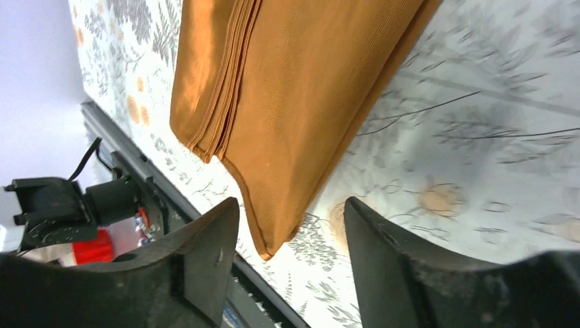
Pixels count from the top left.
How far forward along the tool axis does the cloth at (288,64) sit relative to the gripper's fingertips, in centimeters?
About 7.4 cm
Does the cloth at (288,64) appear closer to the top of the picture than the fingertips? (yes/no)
Yes
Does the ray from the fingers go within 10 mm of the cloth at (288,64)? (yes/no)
No
